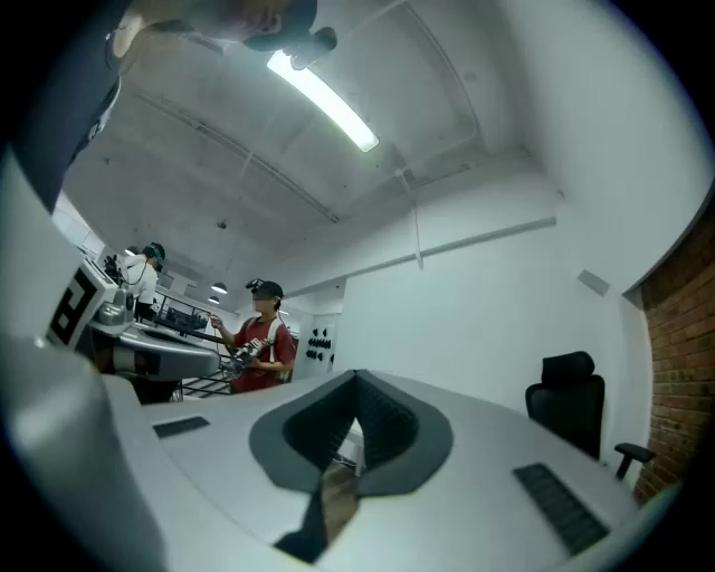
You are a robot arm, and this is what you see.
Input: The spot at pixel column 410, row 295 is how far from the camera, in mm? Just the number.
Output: 1514
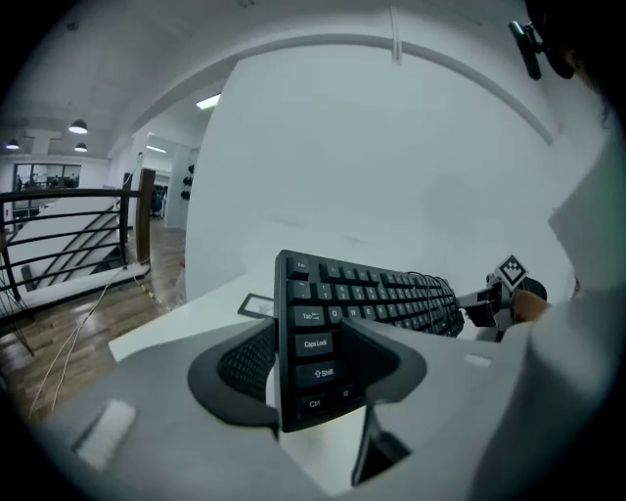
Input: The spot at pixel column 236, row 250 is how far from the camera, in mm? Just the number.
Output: 720
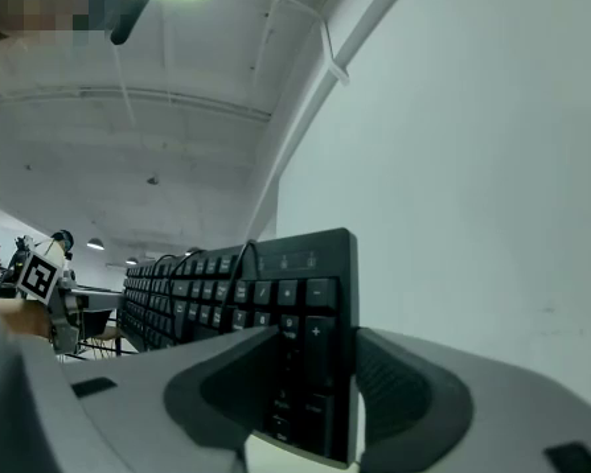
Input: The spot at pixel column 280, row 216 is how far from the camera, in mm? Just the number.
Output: 1463
